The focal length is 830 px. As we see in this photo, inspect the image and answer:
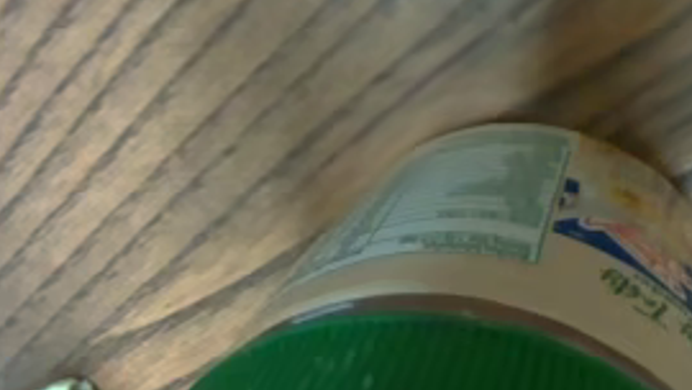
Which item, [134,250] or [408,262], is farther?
[134,250]

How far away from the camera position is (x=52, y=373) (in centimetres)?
18.6

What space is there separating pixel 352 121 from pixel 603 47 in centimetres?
4.3

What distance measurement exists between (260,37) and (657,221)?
7.2cm

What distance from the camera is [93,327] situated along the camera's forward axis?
0.582 ft

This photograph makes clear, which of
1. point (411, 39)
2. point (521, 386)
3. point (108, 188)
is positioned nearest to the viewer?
point (521, 386)

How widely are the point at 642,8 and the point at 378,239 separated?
2.25 inches

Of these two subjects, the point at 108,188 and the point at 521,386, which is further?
the point at 108,188

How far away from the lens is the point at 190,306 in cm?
16.7

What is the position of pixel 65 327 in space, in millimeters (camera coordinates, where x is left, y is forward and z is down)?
(55, 180, 26)

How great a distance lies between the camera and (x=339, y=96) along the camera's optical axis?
14.0cm

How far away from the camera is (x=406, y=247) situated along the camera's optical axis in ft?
0.292

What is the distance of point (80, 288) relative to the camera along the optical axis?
17.5cm

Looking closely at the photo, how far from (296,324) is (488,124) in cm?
6.2

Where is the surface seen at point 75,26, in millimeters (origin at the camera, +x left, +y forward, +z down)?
(46, 152, -29)

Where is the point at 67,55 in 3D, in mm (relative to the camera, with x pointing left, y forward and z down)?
(48, 155, -25)

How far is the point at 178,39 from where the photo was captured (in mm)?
146

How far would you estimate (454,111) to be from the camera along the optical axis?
0.134 m

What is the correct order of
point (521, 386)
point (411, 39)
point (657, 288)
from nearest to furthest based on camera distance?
1. point (521, 386)
2. point (657, 288)
3. point (411, 39)

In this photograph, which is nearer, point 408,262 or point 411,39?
point 408,262

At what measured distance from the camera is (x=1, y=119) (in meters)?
0.165

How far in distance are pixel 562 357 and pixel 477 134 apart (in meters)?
0.060

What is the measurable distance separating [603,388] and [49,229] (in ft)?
0.419
